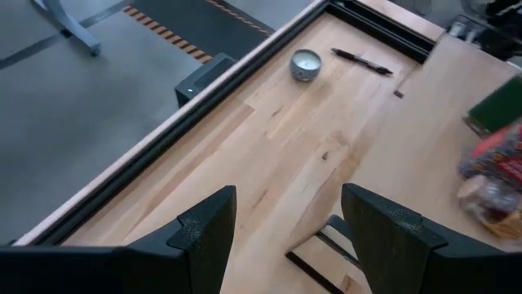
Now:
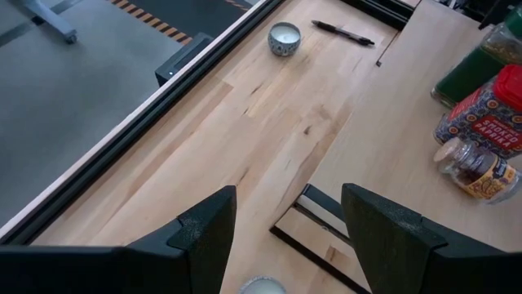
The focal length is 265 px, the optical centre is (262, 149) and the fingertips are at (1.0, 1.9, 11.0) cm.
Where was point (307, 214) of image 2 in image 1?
[328, 243]
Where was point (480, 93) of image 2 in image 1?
[506, 133]
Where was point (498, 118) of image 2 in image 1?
out of view
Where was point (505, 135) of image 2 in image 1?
out of view
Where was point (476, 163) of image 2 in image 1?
[502, 203]
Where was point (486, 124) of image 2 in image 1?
[512, 164]
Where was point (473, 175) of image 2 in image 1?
[499, 215]
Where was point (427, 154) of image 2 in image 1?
[450, 189]
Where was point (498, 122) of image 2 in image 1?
out of view
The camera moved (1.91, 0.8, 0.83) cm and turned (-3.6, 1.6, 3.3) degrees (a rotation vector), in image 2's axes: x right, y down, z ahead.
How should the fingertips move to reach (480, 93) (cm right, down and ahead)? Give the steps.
Match in image 1: (506, 133)
Lens distortion: small
Without the rotation = (506, 133) rotated by (3.6, -1.6, -3.3) degrees = (493, 103)
Shift in x = 493 - 480 = 13 px
Pixels from centre = 493 - 262 = 231 px
Depth = (focal length * move right - pixels from centre * move ahead) / shift = (265 * 1.91 - 231 * 0.83) / 13 = (506.15 - 191.73) / 13 = 314.42 / 13 = 24.2 cm
Right of the camera: about 20.2 cm
Down from the camera: about -5.2 cm
Offset = (right, down, depth) - fingertips = (20.2, -5.2, 24.2) - (1.0, 1.9, 11.0) = (19.2, -7.1, 13.2) cm
Between the fingers? no
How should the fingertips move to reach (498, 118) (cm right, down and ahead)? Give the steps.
Match in image 1: out of view, so can't triangulate
Depth: about 23.0 cm
Right of the camera: about 20.8 cm
Down from the camera: about -2.7 cm
Offset = (right, down, depth) - fingertips = (20.8, -2.7, 23.0) - (1.0, 1.9, 11.0) = (19.8, -4.6, 12.0) cm
Between the fingers? no
